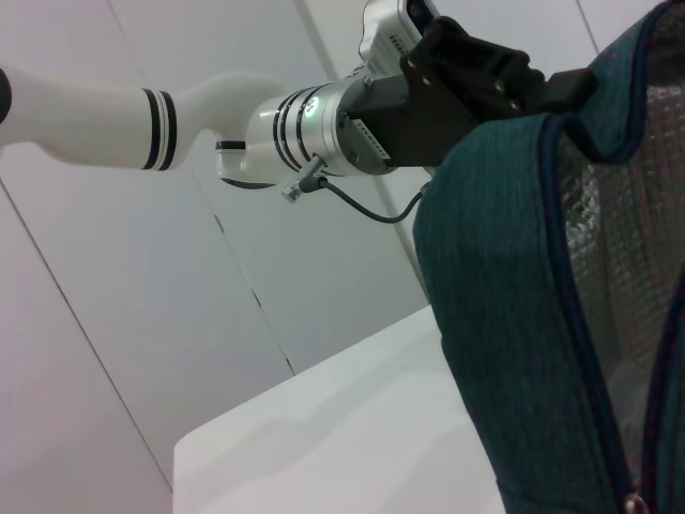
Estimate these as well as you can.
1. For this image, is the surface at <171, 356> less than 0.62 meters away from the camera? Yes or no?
no
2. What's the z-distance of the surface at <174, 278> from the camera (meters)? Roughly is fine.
about 1.39 meters
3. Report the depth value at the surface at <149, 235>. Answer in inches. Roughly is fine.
about 54 inches
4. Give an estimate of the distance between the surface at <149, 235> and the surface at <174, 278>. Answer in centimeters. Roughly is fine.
about 11 centimeters
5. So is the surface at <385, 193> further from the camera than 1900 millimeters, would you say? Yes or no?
no
